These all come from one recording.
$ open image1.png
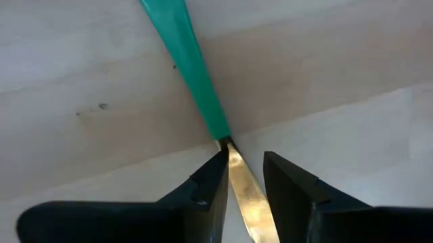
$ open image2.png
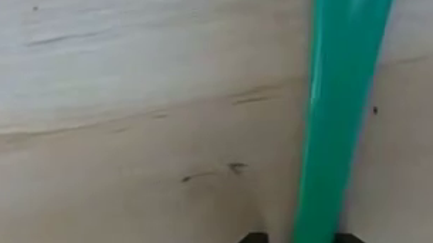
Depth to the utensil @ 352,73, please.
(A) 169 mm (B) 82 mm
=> (B) 82 mm
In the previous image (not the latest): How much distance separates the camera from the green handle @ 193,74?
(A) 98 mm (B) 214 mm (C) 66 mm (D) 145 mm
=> (A) 98 mm
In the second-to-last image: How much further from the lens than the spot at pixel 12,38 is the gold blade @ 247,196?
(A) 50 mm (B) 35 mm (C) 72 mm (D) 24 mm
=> (B) 35 mm
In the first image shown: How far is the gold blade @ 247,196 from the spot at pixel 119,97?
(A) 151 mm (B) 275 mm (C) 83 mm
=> (C) 83 mm
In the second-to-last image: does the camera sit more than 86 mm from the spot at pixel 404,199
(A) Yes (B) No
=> (A) Yes
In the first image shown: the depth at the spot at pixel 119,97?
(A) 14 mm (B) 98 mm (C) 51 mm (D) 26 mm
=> (B) 98 mm
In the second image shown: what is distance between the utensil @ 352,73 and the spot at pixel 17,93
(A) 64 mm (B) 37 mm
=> (A) 64 mm
